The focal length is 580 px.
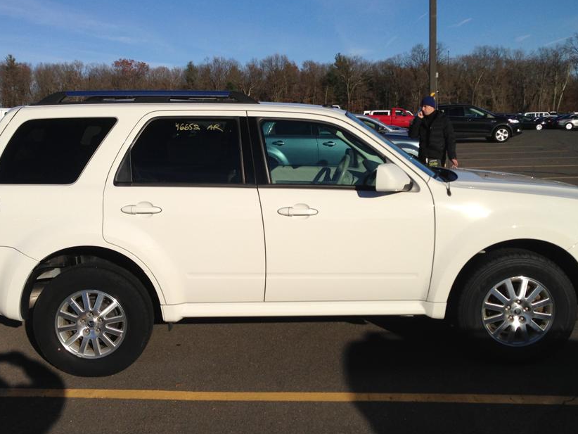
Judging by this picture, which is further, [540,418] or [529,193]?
[529,193]

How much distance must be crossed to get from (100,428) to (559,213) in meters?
3.33

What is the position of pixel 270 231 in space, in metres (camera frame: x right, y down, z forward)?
(-0.13, 0.10, 4.04)

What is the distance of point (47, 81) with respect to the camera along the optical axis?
248 feet

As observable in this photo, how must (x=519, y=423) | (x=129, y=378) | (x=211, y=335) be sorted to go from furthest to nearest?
(x=211, y=335), (x=129, y=378), (x=519, y=423)

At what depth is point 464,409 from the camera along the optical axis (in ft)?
12.0

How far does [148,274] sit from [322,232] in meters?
1.25

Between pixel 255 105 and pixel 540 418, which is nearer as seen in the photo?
pixel 540 418

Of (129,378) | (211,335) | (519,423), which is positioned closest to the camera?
(519,423)

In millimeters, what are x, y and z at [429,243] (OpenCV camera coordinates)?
(978, 186, 4098)

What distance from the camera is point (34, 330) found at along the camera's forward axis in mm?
4022

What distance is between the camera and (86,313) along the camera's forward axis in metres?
4.04

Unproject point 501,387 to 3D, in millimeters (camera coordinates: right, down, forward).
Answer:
(1431, 1147, 3974)

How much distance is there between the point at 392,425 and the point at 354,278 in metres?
1.06

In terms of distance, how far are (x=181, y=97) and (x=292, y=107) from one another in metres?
0.86

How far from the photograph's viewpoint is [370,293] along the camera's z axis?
419cm

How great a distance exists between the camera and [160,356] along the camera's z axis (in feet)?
14.8

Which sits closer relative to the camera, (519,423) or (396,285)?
(519,423)

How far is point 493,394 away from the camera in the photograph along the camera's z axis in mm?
3862

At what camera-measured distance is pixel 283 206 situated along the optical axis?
404 cm

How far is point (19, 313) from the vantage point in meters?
4.02

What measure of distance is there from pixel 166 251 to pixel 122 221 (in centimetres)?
36

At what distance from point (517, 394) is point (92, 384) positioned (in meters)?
2.89
